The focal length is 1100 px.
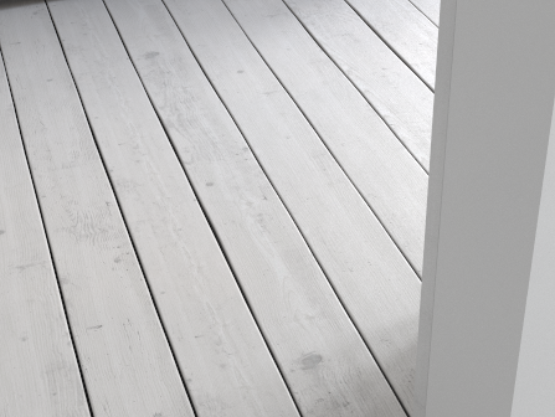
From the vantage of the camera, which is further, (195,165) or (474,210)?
(195,165)

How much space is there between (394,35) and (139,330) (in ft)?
4.66

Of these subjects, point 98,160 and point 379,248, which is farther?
point 98,160

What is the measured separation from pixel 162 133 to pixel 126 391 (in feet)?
3.09

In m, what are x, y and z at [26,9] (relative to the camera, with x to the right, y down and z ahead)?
(-0.79, -0.63, 3.43)

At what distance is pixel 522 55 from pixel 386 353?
3.19 ft

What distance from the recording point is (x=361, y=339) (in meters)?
2.07

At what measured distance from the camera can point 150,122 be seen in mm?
2797

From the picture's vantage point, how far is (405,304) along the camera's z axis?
2.15m

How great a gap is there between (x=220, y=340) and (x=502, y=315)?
847 mm

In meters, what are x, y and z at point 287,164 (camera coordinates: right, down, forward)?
(0.02, -0.10, 2.60)

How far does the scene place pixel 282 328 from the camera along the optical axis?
6.89ft

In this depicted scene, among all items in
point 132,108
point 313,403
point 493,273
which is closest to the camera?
point 493,273

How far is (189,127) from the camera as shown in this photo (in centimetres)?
277

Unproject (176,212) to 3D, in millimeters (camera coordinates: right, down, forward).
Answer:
(-224, 10, 2443)

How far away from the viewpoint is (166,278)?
2.24 meters

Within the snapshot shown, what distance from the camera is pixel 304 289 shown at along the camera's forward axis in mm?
2198

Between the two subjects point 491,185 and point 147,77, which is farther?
point 147,77

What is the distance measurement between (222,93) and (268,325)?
97 centimetres

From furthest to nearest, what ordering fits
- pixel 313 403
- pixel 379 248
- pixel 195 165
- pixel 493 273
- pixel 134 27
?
pixel 134 27 → pixel 195 165 → pixel 379 248 → pixel 313 403 → pixel 493 273

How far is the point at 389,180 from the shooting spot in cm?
253

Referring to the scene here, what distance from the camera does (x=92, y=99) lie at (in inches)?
114

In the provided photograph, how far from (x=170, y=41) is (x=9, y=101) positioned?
53cm
